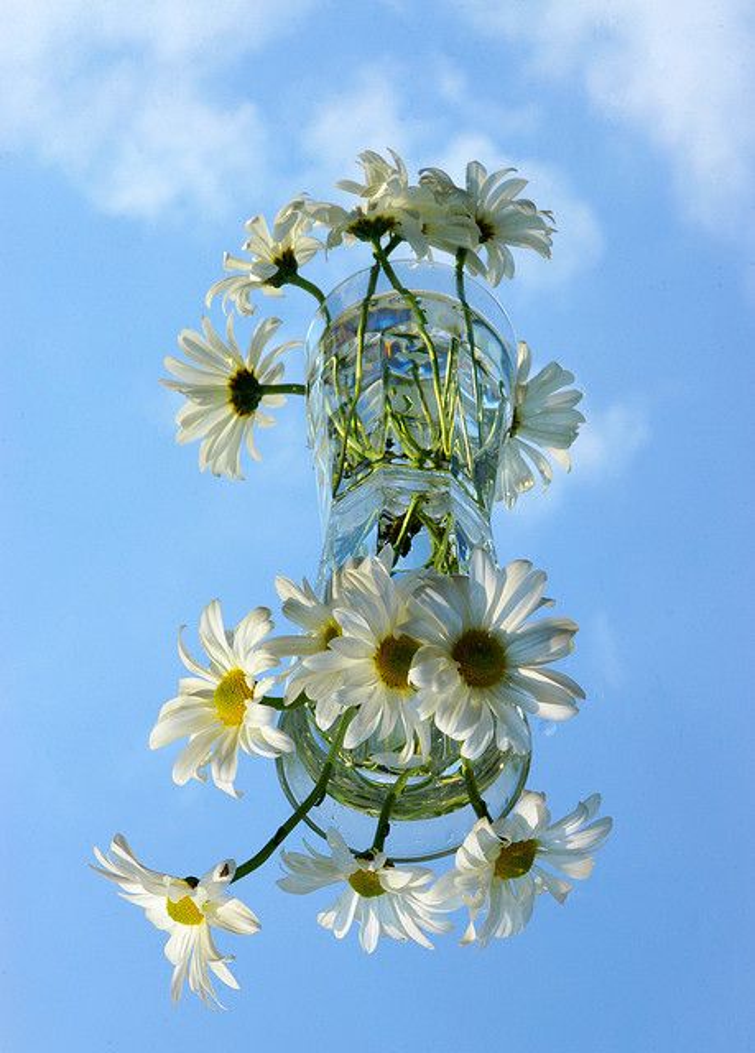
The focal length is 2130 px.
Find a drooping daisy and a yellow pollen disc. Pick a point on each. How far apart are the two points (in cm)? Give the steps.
Drooping daisy: at (489, 655), depth: about 75.9 cm
Yellow pollen disc: at (479, 658), depth: about 75.7 cm
Gap across the image: about 0.4 cm
Depth gap = 75.9 - 75.7 = 0.2 cm
Straight-line distance = sqrt(gap across the image^2 + depth gap^2) = sqrt(0.4^2 + 0.2^2) = 0.4 cm
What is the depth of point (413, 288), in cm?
94.2
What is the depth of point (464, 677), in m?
0.755
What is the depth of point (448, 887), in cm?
77.6
